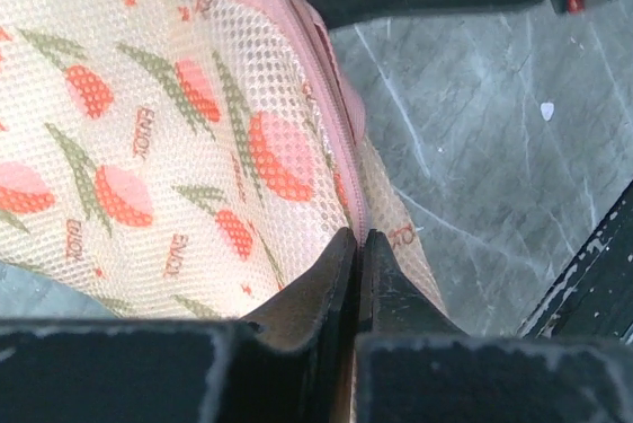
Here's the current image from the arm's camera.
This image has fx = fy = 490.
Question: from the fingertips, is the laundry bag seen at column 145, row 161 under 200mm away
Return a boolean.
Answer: true

